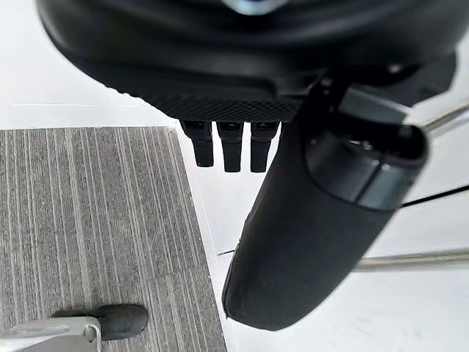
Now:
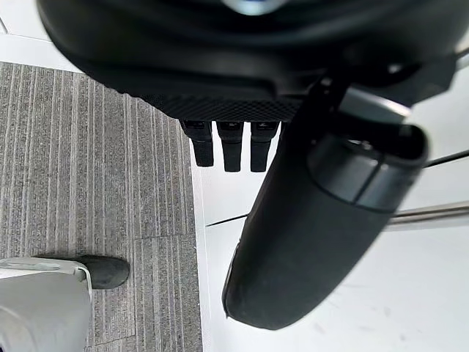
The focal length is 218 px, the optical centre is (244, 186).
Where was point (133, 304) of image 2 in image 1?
[157, 346]
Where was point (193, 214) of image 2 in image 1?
[201, 244]
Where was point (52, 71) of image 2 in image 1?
[43, 131]
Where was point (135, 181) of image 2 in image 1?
[140, 222]
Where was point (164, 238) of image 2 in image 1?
[177, 273]
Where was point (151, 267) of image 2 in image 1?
[169, 305]
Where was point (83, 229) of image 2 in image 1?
[96, 279]
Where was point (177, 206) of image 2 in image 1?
[185, 238]
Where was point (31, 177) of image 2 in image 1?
[38, 237]
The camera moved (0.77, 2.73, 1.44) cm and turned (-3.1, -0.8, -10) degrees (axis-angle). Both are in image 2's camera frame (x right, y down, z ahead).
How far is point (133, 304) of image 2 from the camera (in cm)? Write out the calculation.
In image 1: (157, 346)
Lens distortion: small
With the camera's turn undone = (157, 346) rotated by (3.1, 0.8, 10) degrees = (139, 311)
Shift in y = 311 - 304 = 7 px, too small to triangulate
Depth: about 51.5 cm
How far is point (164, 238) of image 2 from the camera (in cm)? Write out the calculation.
In image 1: (177, 273)
Lens distortion: small
With the camera's turn undone = (177, 273) rotated by (3.1, 0.8, 10) degrees = (169, 247)
Shift in y = 247 - 238 = 9 px, too small to triangulate
Depth: about 57.0 cm
